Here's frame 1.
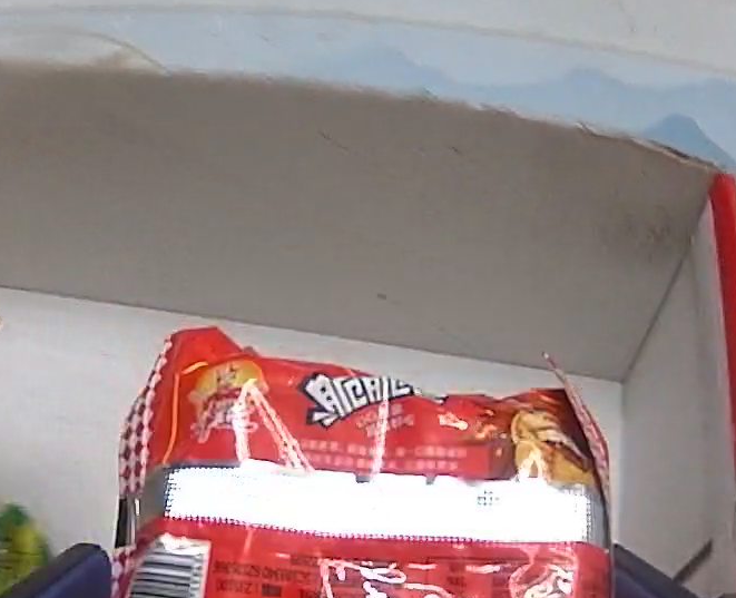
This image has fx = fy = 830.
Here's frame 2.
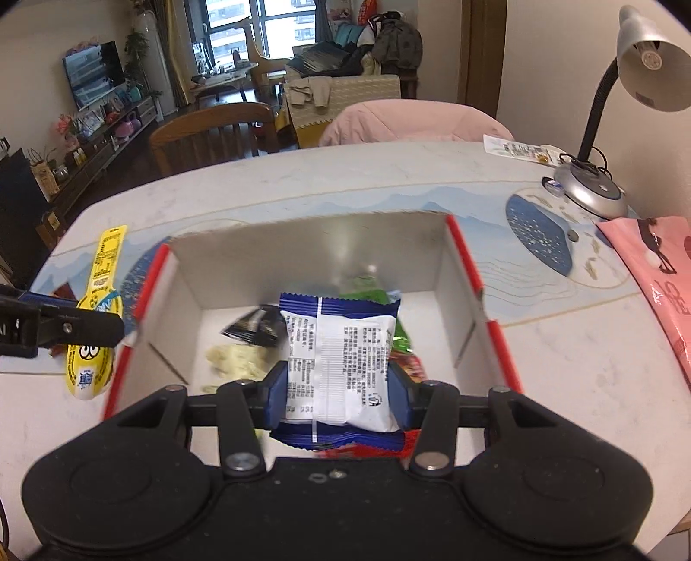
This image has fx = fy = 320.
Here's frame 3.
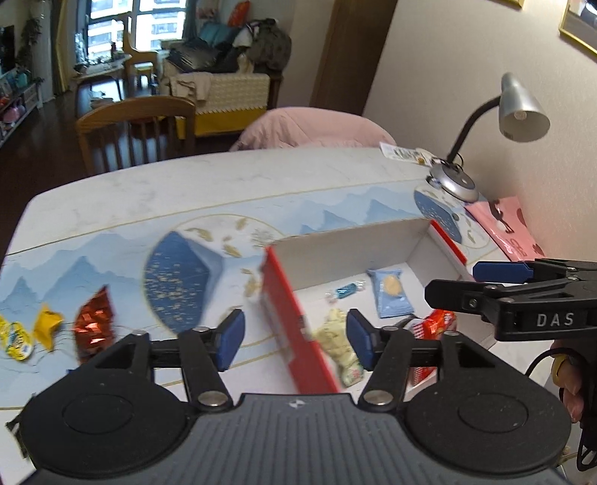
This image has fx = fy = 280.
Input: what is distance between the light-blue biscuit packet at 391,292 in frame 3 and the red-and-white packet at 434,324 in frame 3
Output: Around 115 mm
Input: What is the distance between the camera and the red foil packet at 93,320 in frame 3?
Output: Around 248 mm
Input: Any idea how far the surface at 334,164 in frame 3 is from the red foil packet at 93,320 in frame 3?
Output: Around 615 mm
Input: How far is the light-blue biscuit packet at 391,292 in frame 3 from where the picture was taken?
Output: Around 416 mm
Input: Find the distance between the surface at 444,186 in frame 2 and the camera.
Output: Around 496 mm
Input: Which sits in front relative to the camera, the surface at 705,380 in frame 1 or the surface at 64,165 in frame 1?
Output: The surface at 705,380 in frame 1
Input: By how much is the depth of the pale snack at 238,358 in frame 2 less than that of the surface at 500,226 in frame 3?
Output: 389 mm
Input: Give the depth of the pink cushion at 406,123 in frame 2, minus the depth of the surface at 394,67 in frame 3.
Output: -315 mm
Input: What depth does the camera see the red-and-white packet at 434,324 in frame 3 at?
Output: Around 306 mm
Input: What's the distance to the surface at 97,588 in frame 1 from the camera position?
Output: Around 114 mm
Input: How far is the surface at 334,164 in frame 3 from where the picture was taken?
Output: Around 690 mm
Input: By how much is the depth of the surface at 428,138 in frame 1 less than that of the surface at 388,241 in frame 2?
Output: 65 mm
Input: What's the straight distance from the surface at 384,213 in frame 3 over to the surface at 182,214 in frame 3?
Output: Around 407 mm
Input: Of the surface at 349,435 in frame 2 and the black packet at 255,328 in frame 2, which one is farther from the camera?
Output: The black packet at 255,328 in frame 2
